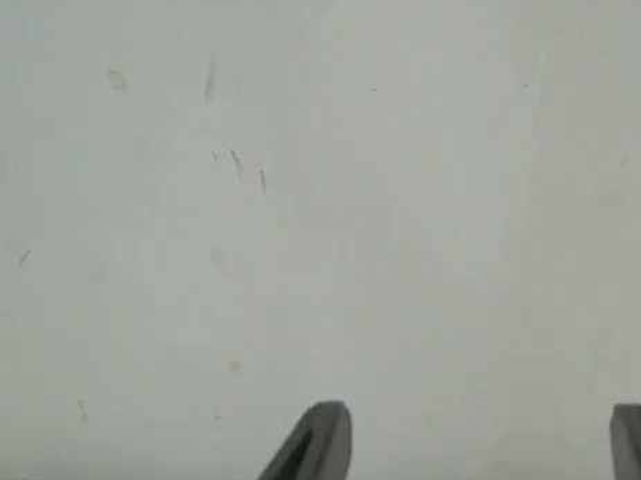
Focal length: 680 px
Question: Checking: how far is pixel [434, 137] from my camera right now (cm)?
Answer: 50.8 centimetres

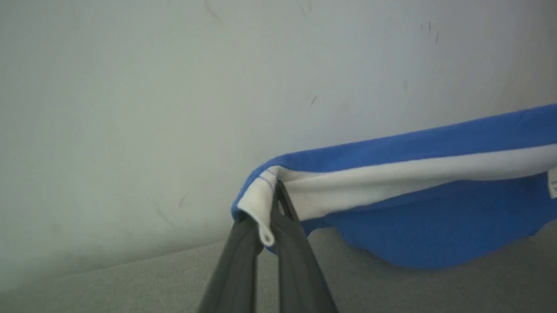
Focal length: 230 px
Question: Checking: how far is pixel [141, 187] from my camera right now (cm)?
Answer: 31.0 centimetres

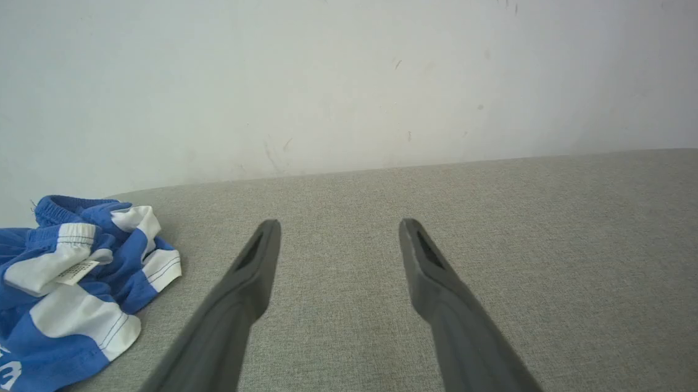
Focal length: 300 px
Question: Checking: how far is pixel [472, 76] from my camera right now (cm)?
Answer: 50.2 centimetres

